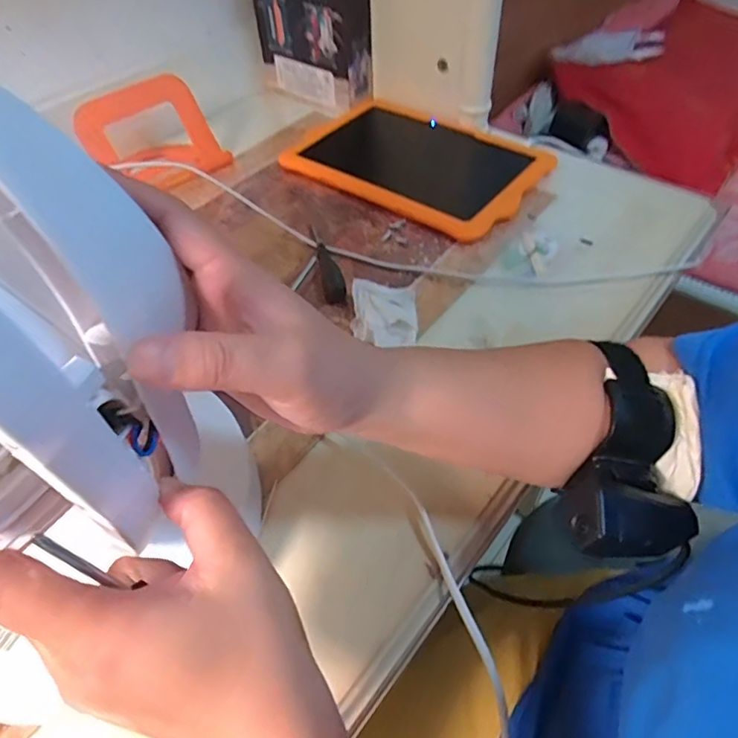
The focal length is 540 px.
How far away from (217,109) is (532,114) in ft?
2.554

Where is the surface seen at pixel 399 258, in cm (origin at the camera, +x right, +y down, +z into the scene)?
(2.8, -10.4, 51.0)

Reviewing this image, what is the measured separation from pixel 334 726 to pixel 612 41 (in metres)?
1.560

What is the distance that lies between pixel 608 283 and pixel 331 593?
0.355 meters

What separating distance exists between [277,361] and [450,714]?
399 mm

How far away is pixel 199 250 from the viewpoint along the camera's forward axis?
0.210 meters

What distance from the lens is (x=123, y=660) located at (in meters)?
0.167

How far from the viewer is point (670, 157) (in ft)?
4.371

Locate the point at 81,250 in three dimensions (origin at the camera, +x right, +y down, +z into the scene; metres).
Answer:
(-0.104, -0.043, 0.196)

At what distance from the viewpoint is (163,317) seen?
0.223 meters

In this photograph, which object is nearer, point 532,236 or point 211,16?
point 532,236

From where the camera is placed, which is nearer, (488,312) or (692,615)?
(692,615)

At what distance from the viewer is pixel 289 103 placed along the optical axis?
750mm

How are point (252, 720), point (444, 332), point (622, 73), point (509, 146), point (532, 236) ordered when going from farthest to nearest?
point (622, 73) → point (509, 146) → point (532, 236) → point (444, 332) → point (252, 720)

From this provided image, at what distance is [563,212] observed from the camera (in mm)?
560

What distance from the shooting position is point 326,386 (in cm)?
20.1

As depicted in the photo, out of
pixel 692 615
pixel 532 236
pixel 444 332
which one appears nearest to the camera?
pixel 692 615

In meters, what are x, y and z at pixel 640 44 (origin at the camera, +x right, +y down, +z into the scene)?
(0.643, -0.770, 1.287)

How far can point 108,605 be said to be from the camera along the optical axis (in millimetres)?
176

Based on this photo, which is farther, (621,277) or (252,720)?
(621,277)

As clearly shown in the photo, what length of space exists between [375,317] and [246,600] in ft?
0.939

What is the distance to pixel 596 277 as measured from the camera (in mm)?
487

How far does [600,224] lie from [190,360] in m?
0.498
